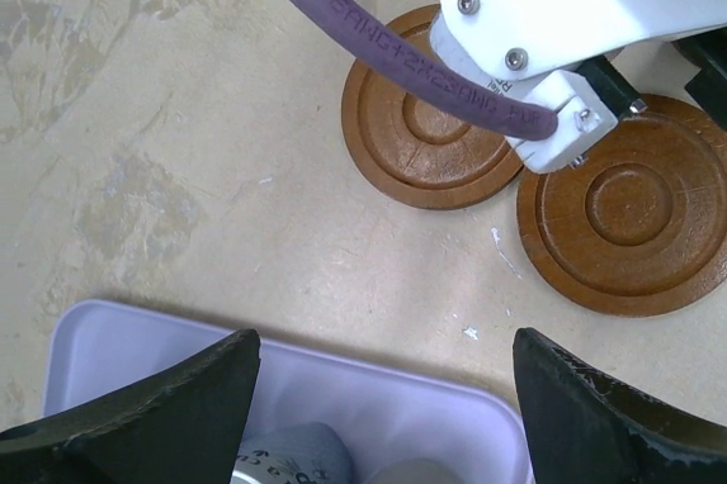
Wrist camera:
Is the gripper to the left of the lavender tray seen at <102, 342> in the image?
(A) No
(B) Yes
A
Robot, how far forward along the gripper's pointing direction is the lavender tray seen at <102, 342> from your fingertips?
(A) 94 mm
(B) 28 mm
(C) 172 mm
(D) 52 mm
A
